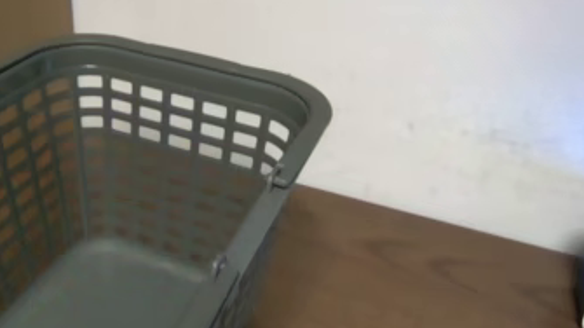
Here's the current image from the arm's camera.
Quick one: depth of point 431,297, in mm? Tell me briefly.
Roughly 718 millimetres.
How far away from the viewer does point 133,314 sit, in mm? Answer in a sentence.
The depth is 585 millimetres.
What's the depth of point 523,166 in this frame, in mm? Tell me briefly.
About 785 millimetres from the camera.
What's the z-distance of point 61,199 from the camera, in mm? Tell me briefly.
Looks like 597 millimetres.
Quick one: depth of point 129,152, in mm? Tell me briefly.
Around 597 millimetres.
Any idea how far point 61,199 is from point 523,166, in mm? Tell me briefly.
Roughly 581 millimetres in a straight line.
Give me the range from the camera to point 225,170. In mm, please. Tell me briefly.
Somewhere near 568 millimetres.
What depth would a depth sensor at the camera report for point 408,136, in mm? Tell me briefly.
808 millimetres, roughly.
